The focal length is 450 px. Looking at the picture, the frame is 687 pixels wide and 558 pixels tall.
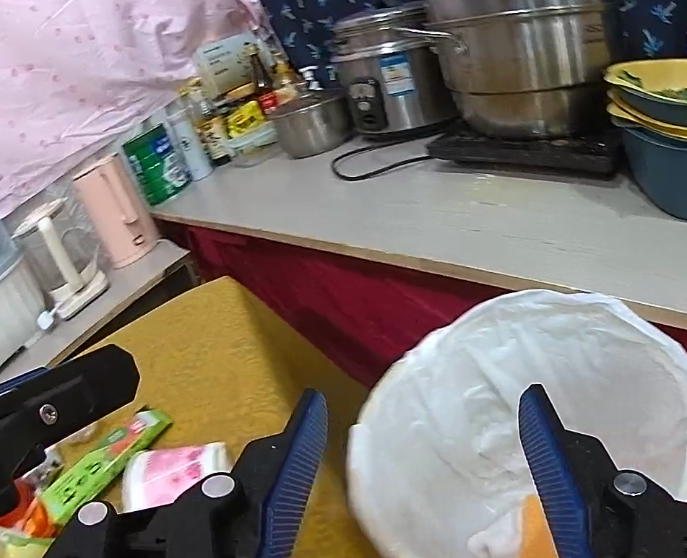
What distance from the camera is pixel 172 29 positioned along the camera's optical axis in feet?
3.52

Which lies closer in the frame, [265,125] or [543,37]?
[543,37]

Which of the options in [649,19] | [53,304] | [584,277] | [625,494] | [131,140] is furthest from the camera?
[131,140]

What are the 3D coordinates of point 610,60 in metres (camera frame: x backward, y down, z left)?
(-0.447, -0.287, -0.327)

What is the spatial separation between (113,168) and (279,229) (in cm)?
48.7

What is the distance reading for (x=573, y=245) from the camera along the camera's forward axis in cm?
39.1

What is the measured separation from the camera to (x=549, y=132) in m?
0.51

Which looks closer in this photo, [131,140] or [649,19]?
[649,19]

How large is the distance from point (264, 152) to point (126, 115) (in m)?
0.43

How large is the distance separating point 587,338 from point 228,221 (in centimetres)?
60.2

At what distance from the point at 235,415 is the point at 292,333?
0.31 m

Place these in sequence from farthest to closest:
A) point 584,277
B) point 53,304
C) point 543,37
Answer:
point 53,304
point 543,37
point 584,277

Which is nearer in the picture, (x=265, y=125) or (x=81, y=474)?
(x=81, y=474)

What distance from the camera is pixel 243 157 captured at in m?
1.11

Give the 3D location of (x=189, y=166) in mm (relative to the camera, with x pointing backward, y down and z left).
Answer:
(-1110, -293, 413)

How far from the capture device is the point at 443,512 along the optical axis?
37.0cm

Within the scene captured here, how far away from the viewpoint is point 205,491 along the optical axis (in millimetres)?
77

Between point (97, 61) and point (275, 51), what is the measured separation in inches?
23.11

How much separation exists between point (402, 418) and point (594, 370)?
0.573ft

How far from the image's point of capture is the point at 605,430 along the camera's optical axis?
350mm

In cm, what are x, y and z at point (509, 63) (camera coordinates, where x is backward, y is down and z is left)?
(-47.1, -26.4, -19.1)

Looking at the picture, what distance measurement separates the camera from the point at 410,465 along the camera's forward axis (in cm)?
34.7

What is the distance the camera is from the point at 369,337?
832 mm
